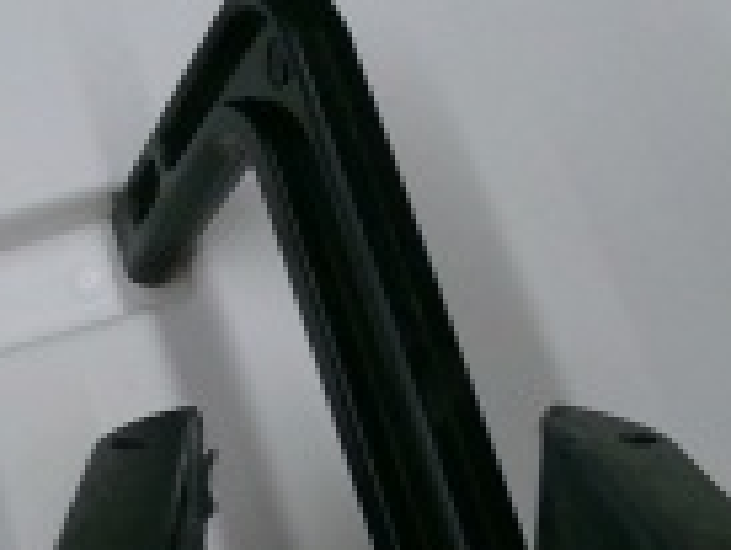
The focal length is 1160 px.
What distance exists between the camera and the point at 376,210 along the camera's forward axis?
0.307 ft

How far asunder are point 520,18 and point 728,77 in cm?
2.9

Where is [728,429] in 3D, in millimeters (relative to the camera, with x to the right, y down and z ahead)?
(45, 19, 147)

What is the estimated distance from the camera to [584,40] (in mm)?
166

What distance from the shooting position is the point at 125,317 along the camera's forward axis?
0.15 meters

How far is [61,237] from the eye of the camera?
158 millimetres

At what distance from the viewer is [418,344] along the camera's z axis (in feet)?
0.30

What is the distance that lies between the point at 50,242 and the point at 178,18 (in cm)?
3.6

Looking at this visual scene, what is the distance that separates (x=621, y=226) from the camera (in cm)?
15.7

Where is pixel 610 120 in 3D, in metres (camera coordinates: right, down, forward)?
(0.032, -0.020, 0.162)

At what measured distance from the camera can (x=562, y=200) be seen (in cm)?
15.8

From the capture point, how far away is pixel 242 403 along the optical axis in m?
0.14

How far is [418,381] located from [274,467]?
54 millimetres

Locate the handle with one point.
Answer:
[376,312]

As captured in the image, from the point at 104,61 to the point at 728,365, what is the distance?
0.09m
